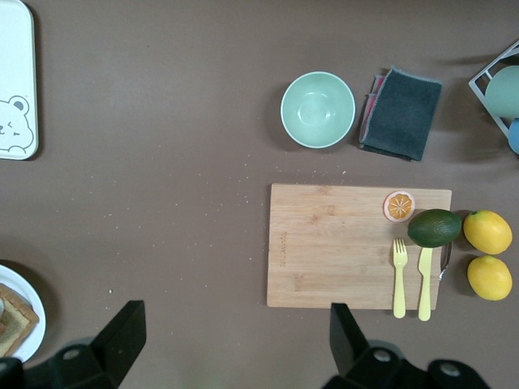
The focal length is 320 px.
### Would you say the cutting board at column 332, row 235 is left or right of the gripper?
right

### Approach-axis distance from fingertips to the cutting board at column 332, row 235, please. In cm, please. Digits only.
41

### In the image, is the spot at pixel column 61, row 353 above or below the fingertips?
below

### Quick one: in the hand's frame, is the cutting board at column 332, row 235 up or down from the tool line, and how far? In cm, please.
down by 6

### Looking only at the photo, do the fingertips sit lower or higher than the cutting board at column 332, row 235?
lower

